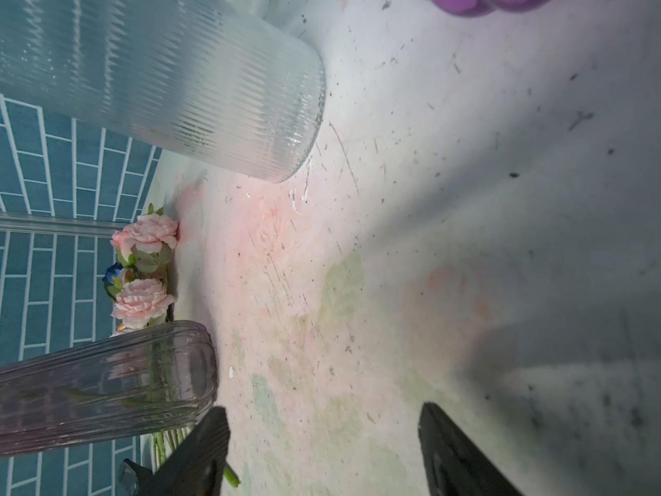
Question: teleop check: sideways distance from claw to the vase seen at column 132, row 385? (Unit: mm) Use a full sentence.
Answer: The TCP must translate sideways to align with the vase seen at column 132, row 385, by 175mm left.

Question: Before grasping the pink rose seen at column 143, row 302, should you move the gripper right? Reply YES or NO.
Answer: NO

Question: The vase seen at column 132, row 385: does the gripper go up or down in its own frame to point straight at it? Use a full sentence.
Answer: For pointing at the vase seen at column 132, row 385, the required vertical shift in the gripper's own frame is down.

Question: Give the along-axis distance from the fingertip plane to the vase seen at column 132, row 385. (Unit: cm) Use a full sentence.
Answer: To be level with the vase seen at column 132, row 385, the gripper must still advance 12.0cm.

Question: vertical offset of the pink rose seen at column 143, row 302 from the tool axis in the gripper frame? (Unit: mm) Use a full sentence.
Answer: For the arm to point straight at the pink rose seen at column 143, row 302, its up/down shift in the end effector's frame is 140mm down.

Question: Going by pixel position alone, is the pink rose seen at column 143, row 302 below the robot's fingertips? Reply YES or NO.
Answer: NO.

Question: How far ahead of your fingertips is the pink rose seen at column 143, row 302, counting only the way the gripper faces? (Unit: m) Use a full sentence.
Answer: Projected onto the approach axis, the distance from the fingertips to the pink rose seen at column 143, row 302 comes to 0.256m.

